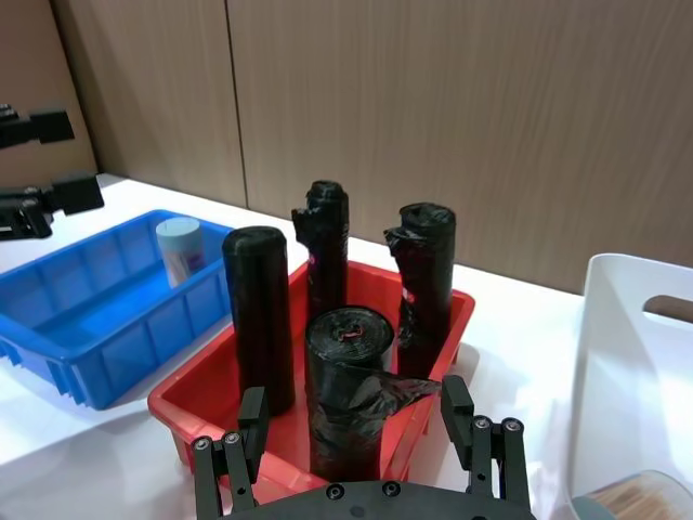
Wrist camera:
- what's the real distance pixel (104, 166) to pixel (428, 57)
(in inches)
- 27.9 inches
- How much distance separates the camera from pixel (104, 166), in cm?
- 87.7 centimetres
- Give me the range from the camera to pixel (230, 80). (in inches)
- 25.3 inches
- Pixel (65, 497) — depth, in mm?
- 302 millimetres
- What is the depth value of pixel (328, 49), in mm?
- 548 millimetres
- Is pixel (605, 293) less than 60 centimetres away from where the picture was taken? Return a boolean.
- True
